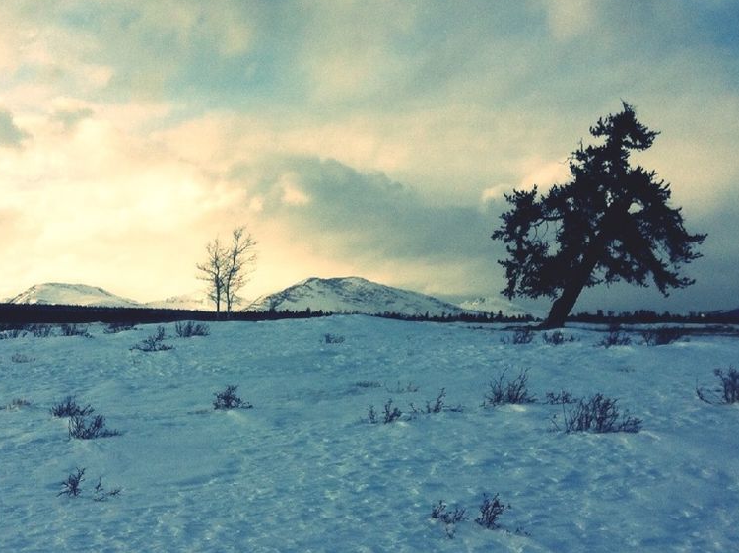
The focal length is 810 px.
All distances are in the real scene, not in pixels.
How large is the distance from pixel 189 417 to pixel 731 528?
18.8 feet

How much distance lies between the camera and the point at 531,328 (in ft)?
73.3

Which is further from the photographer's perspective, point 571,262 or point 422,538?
point 571,262

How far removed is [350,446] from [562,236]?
65.7 feet

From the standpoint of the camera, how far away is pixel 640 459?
7.42 m

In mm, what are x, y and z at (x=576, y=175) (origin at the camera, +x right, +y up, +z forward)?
(6689, 3259, 26521)

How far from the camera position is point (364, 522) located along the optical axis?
568 centimetres

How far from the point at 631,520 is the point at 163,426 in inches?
198

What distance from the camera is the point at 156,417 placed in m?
9.28

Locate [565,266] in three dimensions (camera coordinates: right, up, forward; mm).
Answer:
(6293, 322, 26536)

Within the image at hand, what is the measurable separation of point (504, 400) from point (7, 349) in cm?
960

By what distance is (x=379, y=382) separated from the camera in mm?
11776

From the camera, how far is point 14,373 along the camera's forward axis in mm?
12262

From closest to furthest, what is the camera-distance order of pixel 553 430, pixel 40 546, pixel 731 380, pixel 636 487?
pixel 40 546 < pixel 636 487 < pixel 553 430 < pixel 731 380

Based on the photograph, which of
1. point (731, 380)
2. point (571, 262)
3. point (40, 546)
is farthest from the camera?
point (571, 262)

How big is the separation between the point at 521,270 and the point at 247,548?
2287cm

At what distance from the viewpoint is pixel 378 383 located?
38.3 ft

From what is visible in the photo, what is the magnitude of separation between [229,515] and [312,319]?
46.4 feet

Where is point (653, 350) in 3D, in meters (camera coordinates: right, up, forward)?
(5.03, -1.31, 14.72)

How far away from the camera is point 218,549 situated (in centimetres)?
513

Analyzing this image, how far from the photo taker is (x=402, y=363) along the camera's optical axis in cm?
1355

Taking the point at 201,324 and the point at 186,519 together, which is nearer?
the point at 186,519
